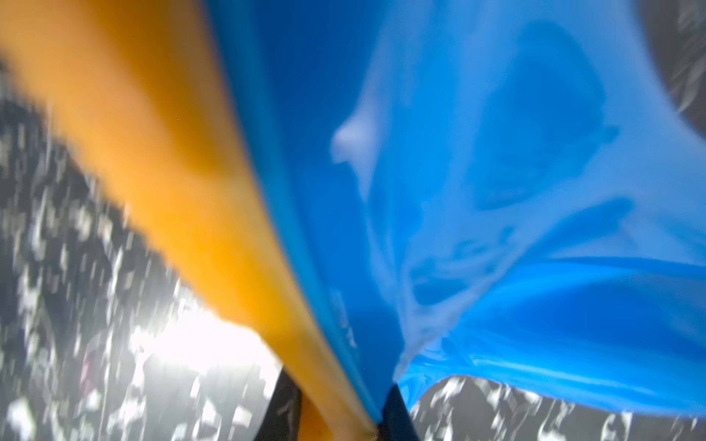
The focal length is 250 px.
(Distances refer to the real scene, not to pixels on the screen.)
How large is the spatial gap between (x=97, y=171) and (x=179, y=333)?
0.085 metres

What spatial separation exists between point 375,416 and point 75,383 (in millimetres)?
169

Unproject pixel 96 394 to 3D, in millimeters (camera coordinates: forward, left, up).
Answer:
(135, 135, -88)

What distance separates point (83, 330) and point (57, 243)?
4.4 cm

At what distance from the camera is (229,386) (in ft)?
0.472

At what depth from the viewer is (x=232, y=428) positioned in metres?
0.149

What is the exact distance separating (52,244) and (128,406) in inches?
3.58

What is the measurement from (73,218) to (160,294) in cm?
5.1

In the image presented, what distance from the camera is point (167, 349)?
0.442ft

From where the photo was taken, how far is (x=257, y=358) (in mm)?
142

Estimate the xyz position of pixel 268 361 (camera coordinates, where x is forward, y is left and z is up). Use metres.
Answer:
(0.144, 0.044, -0.075)

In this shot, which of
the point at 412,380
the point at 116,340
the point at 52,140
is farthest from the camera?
the point at 412,380

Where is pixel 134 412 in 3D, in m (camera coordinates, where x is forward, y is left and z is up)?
(0.139, 0.118, -0.100)

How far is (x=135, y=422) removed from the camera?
141 mm

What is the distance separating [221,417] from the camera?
14.7 cm

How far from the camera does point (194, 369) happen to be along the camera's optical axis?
13.9 cm

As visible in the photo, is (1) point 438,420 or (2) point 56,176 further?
(1) point 438,420

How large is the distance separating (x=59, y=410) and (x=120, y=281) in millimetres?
80

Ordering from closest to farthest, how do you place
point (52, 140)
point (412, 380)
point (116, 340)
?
point (52, 140)
point (116, 340)
point (412, 380)

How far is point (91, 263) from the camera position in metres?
0.121

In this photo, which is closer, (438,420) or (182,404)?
(182,404)

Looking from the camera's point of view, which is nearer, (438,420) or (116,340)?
(116,340)

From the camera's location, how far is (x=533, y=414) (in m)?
0.178
